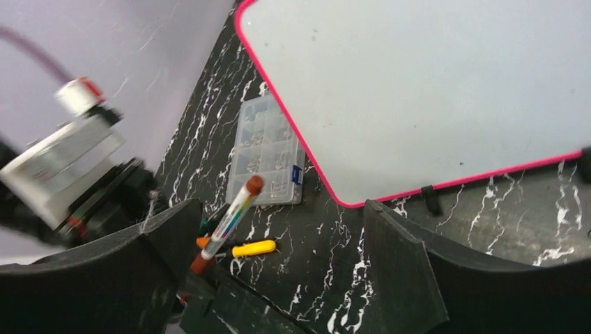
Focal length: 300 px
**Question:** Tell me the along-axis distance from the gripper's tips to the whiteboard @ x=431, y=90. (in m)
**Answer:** 0.167 m in the pointing direction.

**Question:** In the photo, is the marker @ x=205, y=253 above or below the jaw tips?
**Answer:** In the photo, the marker @ x=205, y=253 is below the jaw tips.

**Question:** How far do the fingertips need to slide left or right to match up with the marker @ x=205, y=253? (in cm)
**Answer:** For the marker @ x=205, y=253: 6.4 cm to the left.

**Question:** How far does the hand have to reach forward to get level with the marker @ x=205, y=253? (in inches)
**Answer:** 0.9 in along the approach axis.

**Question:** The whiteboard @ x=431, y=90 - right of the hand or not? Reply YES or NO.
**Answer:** YES

